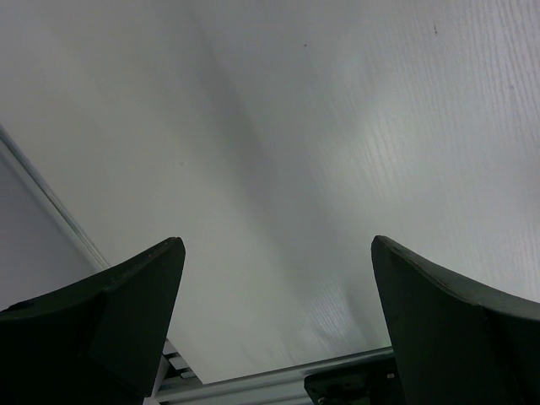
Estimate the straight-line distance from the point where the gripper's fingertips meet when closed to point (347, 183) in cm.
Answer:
13.7

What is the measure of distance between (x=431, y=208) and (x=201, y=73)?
0.210 meters

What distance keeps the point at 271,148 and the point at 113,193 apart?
6.11 inches

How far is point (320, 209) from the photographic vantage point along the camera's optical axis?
0.923 ft

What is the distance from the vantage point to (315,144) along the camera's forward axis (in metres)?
0.257

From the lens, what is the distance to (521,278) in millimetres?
285

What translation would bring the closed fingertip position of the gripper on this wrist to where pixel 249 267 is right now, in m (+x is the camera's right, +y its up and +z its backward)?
(-0.025, -0.043, -0.169)

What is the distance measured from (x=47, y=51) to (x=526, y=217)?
0.398 metres

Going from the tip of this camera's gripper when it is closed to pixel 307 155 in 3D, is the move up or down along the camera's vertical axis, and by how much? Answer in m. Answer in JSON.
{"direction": "up", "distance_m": 0.057}

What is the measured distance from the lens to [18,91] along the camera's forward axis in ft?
0.888

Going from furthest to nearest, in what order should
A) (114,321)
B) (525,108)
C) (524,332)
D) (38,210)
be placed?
(38,210) → (525,108) → (114,321) → (524,332)

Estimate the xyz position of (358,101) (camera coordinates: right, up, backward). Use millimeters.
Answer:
(61, 74, -239)

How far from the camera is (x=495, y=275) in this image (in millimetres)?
287

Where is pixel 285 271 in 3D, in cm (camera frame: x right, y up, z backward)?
(1.1, -6.5, -31.5)

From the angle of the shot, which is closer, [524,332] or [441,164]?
[524,332]

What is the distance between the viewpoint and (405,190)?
0.264m

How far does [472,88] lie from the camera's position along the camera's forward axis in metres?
0.225

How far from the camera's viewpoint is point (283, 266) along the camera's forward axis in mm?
313

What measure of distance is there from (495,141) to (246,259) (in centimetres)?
22.6

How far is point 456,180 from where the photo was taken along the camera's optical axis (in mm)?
254

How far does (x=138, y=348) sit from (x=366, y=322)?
0.275 m

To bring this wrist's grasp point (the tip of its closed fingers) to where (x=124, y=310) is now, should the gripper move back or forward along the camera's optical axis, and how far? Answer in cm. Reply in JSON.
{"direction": "back", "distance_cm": 5.6}

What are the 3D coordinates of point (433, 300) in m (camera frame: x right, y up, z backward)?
(0.044, -0.027, -0.090)

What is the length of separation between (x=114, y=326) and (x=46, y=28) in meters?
0.261

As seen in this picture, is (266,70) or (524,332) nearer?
(524,332)

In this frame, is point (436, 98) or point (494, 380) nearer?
point (494, 380)

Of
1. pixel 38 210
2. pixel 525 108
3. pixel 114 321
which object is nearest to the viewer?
pixel 114 321
